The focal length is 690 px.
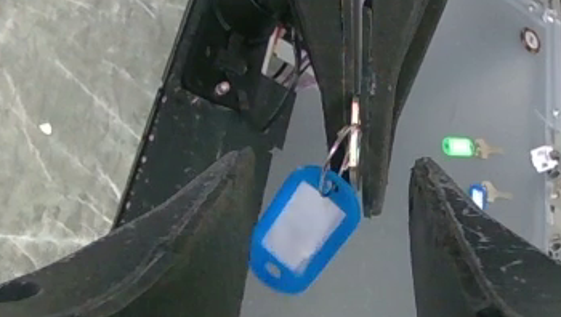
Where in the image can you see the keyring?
(303, 229)

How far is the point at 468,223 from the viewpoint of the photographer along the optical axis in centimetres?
10.2

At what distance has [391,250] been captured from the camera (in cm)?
69.9

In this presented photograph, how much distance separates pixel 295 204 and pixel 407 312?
53.7 centimetres

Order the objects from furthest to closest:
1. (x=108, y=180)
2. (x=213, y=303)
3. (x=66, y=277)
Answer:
(x=108, y=180) > (x=213, y=303) > (x=66, y=277)

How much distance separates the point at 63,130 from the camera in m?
0.565

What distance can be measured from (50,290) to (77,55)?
537 millimetres

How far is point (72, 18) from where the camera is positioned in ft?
1.954

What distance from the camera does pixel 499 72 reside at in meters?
0.889

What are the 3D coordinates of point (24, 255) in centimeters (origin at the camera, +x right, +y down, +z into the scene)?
(-18.0, 6.7, 52.6)

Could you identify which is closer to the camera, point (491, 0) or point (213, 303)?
point (213, 303)

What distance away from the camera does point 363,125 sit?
0.179 m

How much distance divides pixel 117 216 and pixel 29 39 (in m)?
0.159

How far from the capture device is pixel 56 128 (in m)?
0.563

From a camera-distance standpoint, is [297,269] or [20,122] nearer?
[297,269]

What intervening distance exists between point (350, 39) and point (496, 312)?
0.367 feet

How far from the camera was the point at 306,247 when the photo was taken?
0.594ft

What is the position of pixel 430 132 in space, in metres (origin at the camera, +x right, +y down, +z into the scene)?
(0.173, -0.031, 0.785)
